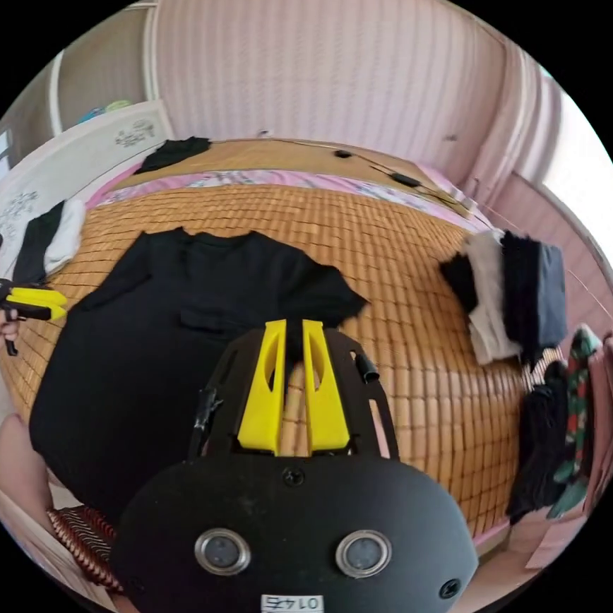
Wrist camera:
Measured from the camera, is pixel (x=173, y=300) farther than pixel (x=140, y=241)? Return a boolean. False
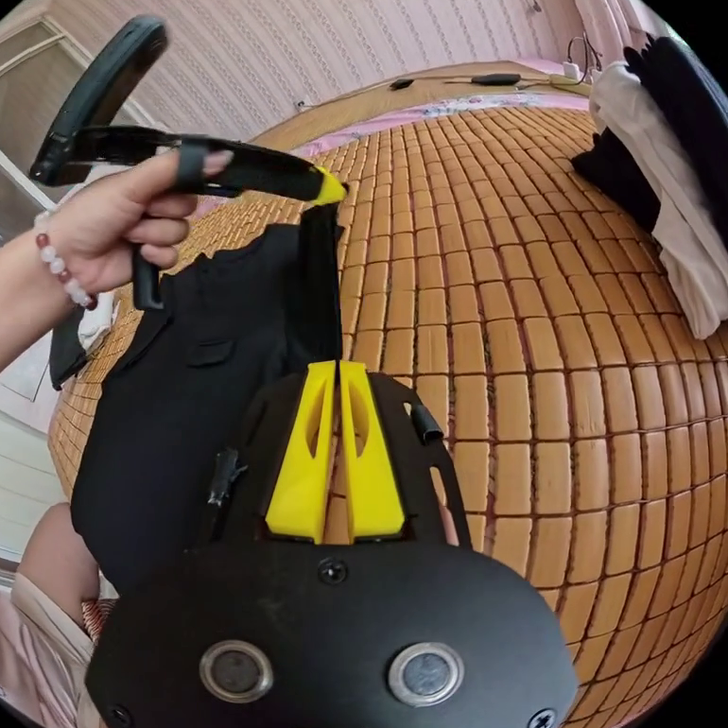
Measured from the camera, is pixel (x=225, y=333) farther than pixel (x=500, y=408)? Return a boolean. True
